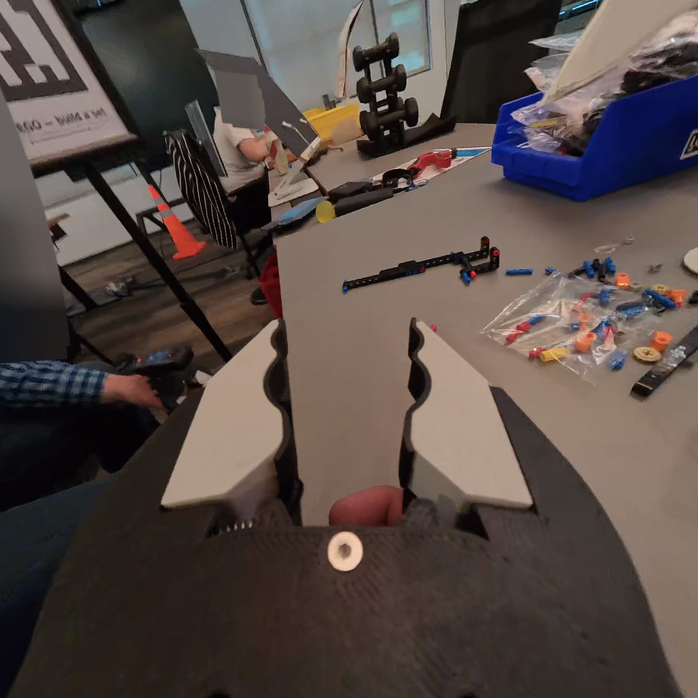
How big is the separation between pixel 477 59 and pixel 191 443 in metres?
1.529

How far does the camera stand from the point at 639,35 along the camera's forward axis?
0.253m

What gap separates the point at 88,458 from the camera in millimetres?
594

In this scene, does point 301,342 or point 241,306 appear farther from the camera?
point 241,306

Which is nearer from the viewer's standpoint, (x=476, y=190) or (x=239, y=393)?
(x=239, y=393)

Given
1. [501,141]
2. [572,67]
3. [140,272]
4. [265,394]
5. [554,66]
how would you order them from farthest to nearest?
1. [140,272]
2. [501,141]
3. [554,66]
4. [572,67]
5. [265,394]

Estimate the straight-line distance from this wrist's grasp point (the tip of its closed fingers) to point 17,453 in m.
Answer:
0.686

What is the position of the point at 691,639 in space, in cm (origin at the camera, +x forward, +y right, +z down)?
(10.9, 12.7, 10.8)

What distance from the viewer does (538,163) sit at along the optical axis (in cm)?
40.0

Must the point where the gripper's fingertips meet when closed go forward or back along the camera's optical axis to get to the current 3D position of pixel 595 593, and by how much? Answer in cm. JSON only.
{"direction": "back", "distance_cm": 10.4}

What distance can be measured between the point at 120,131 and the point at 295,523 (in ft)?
2.549

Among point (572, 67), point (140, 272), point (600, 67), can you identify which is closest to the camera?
point (600, 67)

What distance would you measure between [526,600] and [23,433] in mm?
768

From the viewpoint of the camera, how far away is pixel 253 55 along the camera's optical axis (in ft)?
12.210

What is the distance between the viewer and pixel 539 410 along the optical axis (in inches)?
7.46

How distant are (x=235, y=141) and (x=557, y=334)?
210.4 centimetres

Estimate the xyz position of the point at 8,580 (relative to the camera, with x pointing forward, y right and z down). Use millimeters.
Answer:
(226, -263, 178)

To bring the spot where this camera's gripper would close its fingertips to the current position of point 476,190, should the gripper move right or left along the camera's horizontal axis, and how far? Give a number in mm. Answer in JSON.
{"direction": "right", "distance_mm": 221}

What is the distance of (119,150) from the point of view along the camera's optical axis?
0.573 meters

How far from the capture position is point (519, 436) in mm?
75

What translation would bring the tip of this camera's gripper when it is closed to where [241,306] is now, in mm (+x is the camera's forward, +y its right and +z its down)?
(1851, -738, -275)

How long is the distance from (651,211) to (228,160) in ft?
6.969

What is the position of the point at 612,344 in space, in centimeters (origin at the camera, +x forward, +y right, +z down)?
(20.3, 18.2, -0.3)

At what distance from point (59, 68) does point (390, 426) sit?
0.782 meters

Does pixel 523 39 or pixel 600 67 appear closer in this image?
pixel 600 67

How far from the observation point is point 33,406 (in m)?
0.525

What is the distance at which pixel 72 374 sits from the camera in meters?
0.542
